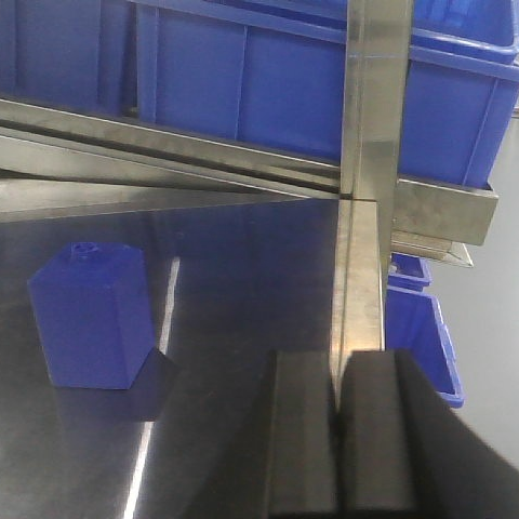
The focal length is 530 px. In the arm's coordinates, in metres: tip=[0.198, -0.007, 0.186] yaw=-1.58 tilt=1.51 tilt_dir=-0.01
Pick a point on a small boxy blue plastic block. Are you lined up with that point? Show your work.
Small boxy blue plastic block: pixel (90, 294)
Where the gripper would land if lowered straight down: (338, 375)
Error right in the picture ≈ -0.130 m
Error up in the picture ≈ 0.155 m
Picture right, in the arm's axes = (cos(yaw), sin(yaw)) = (cos(-1.58), sin(-1.58)) = (-0.009, -1.000)
Picture up, in the arm's axes = (-sin(yaw), cos(yaw)) = (1.000, -0.009)
Move = error right × picture right + error up × picture up = -0.130 × (-0.009, -1.000) + 0.155 × (1.000, -0.009) = (0.156, 0.129) m
Goal = tip + move = (0.198, -0.007) + (0.156, 0.129) = (0.354, 0.122) m
Length of the move = √(0.156² + 0.129²) = 0.202 m
Lined up (within 0.02 m)? 0.202 ≥ 0.02, so no
